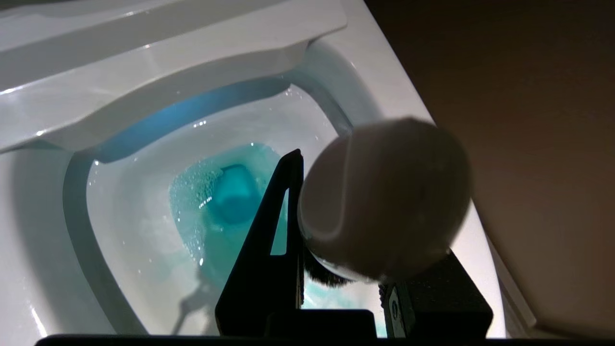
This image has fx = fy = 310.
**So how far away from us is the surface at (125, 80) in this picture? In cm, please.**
25 centimetres

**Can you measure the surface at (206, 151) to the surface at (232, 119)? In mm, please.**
60 millimetres

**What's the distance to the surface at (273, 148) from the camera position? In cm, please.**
43 centimetres

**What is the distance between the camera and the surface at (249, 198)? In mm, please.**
443 millimetres

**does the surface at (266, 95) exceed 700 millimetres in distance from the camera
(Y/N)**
N

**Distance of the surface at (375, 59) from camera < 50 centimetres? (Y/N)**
Y

